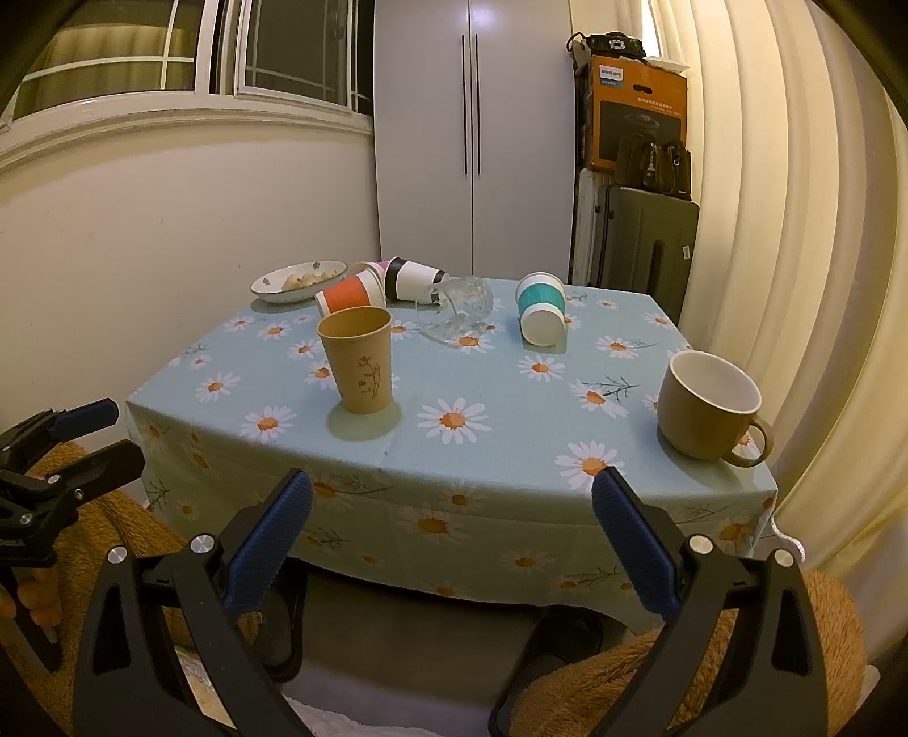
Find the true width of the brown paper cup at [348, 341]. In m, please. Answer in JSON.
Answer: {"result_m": 0.057}
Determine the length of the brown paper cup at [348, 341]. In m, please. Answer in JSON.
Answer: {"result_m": 0.105}
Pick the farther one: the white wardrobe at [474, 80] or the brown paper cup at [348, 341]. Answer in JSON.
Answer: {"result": "white wardrobe"}
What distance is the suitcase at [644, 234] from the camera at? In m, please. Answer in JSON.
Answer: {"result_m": 1.057}
